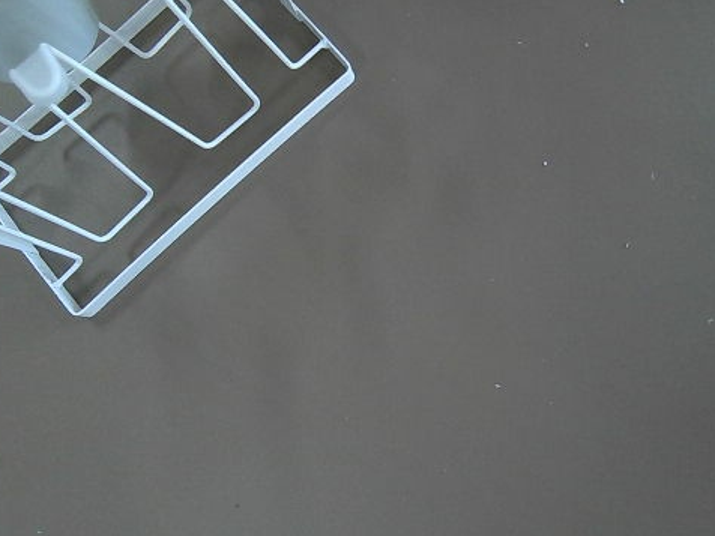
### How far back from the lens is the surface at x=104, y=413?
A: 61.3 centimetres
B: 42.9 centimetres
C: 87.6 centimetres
B

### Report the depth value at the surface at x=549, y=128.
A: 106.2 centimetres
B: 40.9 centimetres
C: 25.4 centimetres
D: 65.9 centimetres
B

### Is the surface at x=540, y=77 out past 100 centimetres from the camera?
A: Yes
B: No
B

